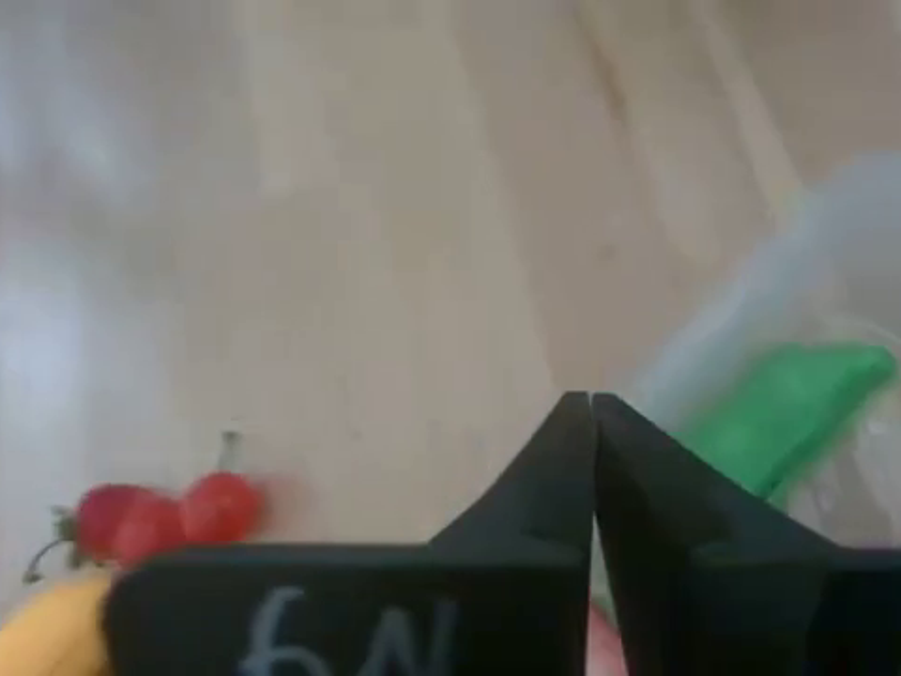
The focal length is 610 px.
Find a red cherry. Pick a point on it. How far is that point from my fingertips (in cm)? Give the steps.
Where the fingertips would meet: pixel (587, 440), depth ≈ 10.9 cm
Red cherry: pixel (224, 500), depth ≈ 20.0 cm
Forward = object depth − fingertip depth = 20.0 − 10.9 = 9.1 cm
Right of the fingertips ≈ -11.1 cm
Down from the fingertips ≈ 3.6 cm
Straight-line distance = √(forward² + right² + down²) = √(9.1² + (-11.1)² + 3.6²) = 14.8 cm
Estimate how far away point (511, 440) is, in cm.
20.1
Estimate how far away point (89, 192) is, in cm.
27.6
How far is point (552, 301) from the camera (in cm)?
20.9
